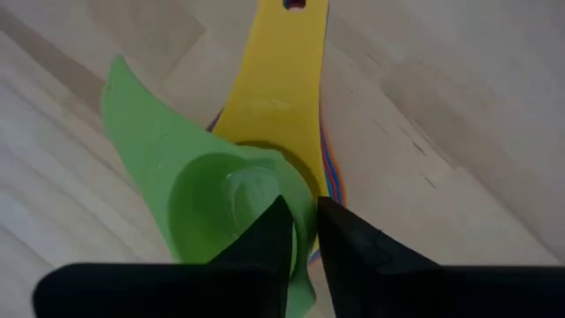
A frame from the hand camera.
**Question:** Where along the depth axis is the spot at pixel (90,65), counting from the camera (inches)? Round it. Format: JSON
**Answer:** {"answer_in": 8}

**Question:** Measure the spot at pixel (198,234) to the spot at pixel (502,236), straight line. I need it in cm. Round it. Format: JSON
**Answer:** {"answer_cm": 19}

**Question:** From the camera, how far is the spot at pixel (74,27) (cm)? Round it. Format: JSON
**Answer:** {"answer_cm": 19}

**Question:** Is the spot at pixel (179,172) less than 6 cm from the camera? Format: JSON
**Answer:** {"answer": false}

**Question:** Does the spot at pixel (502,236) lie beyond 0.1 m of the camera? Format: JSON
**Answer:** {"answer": true}

